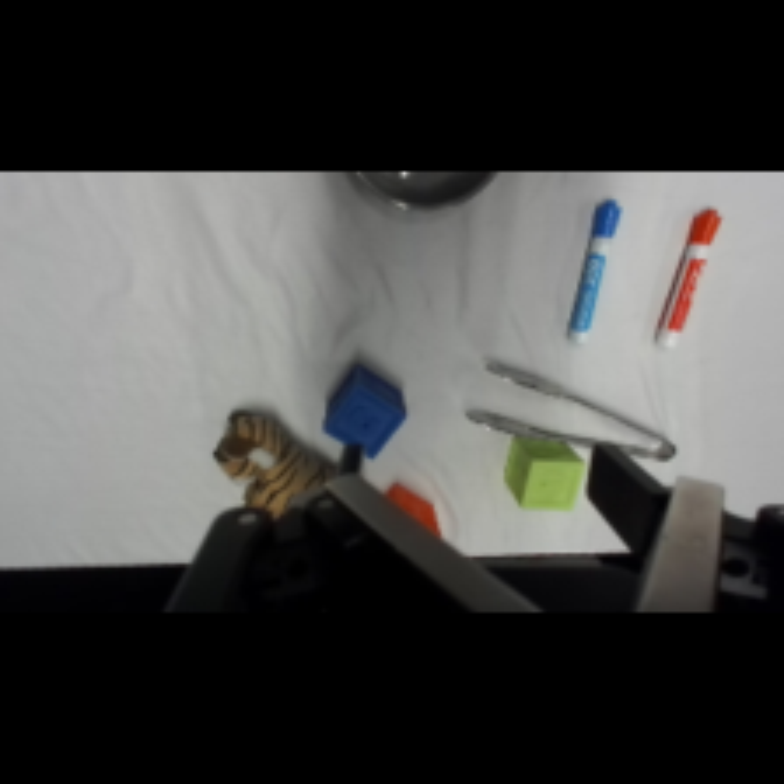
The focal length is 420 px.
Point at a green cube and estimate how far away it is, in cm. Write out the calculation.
Position in the image: (544, 474)
Edge pixels: (544, 442), (544, 509)
Apparent size = 509 − 442 = 67 px
Actual size ≈ 6.7 cm
Depth = focal length × actual size ÷ apparent size = 420 × 6.7 ÷ 67 = 42.0 cm
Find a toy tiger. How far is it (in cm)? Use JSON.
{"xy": [271, 463], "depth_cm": 43.2}
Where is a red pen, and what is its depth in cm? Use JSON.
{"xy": [687, 274], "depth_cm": 39.2}
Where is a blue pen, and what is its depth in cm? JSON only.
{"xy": [593, 267], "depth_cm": 38.8}
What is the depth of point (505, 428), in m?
0.450
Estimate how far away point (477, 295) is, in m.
0.398
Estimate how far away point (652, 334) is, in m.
0.425
